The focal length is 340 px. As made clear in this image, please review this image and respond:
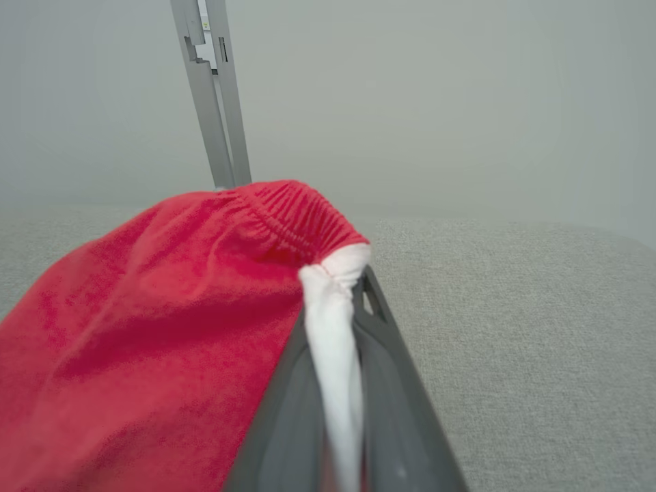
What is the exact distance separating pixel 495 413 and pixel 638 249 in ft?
0.934

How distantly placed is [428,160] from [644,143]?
0.364 m

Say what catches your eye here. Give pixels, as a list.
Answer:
- garment (332, 329)

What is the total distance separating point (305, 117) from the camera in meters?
0.582

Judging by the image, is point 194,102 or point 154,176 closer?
point 194,102

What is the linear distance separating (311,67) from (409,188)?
0.276 m

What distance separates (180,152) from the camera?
0.640 meters

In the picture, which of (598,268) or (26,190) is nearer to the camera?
(598,268)

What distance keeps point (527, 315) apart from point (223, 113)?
557mm

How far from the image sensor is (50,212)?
0.374m

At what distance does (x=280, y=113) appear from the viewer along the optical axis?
1.909 ft

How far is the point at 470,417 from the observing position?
0.191 metres

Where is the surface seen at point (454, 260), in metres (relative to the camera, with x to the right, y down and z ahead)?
(0.115, 0.013, 0.304)

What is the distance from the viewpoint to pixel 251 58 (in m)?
0.534

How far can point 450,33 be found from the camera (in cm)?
48.8

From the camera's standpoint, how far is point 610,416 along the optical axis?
192 millimetres

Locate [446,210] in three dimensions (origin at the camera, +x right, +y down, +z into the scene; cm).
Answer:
(23.6, -7.1, 66.5)

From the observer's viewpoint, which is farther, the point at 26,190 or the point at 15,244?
the point at 26,190
